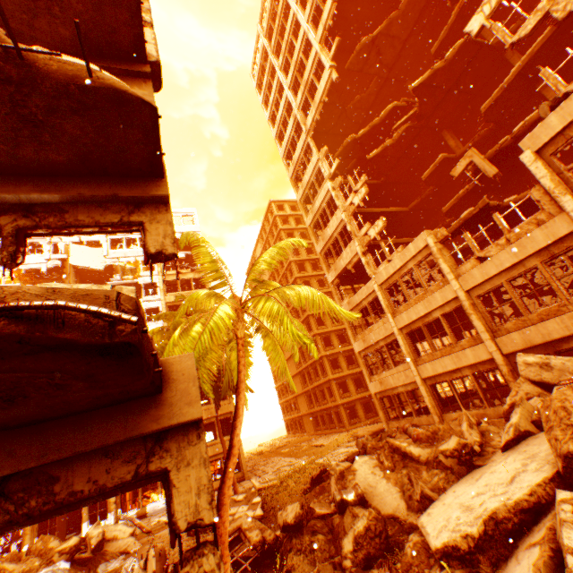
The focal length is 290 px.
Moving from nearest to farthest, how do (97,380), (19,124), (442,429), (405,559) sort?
(97,380), (19,124), (405,559), (442,429)

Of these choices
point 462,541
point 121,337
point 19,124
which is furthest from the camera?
point 462,541

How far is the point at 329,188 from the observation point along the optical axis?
73.3 feet

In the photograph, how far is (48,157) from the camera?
11.3 feet

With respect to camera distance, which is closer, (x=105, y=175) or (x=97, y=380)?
(x=97, y=380)

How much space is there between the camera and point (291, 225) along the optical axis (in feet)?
157

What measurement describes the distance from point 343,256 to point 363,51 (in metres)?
14.4

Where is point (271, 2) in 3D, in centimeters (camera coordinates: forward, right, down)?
(2797, -144, -2775)

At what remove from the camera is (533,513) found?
5.00m

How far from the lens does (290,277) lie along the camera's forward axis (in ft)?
148

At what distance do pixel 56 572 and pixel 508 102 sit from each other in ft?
97.8

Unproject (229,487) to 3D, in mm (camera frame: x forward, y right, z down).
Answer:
(7062, -1401, 4955)

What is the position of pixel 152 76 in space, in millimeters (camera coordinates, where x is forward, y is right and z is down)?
(5543, -2590, -4062)

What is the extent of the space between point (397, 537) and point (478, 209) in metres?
12.2

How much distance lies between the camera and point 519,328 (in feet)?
37.2

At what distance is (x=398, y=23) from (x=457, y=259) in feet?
53.5

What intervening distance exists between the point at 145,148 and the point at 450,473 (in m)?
10.1

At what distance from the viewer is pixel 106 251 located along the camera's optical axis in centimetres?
3042

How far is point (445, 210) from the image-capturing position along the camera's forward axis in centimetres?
1925

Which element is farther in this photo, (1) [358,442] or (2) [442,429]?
(1) [358,442]

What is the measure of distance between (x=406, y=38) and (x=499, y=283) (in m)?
19.4

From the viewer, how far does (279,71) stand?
28.0 meters

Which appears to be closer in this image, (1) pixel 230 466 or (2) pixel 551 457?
(2) pixel 551 457
